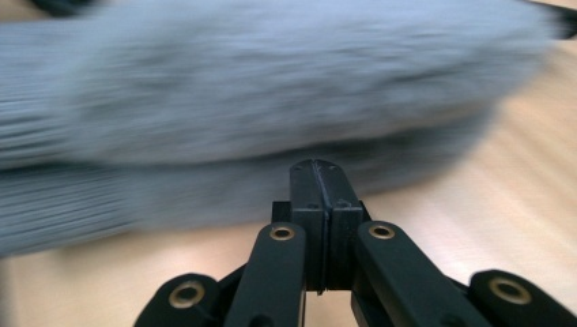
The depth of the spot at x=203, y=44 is 7.5 cm.
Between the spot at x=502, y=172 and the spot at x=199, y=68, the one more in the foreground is the spot at x=199, y=68.
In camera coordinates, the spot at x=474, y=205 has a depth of 13.5 cm.
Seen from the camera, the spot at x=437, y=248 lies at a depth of 12.8 cm.
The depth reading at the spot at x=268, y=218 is 12.6 cm.
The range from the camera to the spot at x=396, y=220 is 13.5 cm.
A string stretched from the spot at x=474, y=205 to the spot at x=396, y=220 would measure 3.6 cm.
